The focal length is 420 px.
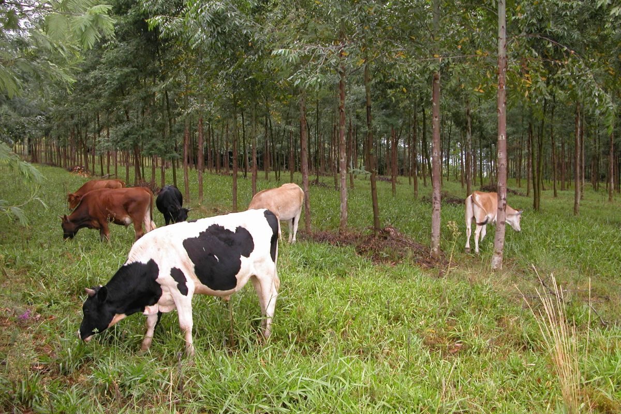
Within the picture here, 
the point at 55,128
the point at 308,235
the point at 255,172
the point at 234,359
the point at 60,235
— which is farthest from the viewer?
the point at 55,128

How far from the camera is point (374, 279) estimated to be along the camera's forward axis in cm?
689

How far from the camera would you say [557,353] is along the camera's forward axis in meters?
3.96

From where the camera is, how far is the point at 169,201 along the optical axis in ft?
35.9

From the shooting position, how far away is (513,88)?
27.6 feet

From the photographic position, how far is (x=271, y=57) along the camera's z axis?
949 cm

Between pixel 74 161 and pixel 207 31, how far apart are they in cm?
3174

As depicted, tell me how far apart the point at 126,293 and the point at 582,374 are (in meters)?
4.70

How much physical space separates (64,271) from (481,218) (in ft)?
31.6

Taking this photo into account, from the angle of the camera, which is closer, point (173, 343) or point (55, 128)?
point (173, 343)

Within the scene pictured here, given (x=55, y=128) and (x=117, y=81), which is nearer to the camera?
(x=117, y=81)

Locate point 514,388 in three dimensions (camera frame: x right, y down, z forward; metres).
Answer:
(1.90, 1.69, 3.91)

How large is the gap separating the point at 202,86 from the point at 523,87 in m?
9.39

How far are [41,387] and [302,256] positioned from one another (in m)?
4.99

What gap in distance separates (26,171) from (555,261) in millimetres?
9868

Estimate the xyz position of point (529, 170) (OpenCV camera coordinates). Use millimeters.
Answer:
(10608, -1770, 20344)

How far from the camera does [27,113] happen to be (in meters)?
25.8

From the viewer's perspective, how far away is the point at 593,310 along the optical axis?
5789 millimetres

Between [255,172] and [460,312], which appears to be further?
[255,172]

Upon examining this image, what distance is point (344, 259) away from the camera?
27.6 feet

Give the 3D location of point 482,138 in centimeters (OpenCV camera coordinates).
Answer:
(1062, -423, 2588)

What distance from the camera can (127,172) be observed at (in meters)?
23.1

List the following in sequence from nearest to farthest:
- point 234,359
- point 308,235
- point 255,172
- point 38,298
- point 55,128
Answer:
point 234,359, point 38,298, point 308,235, point 255,172, point 55,128
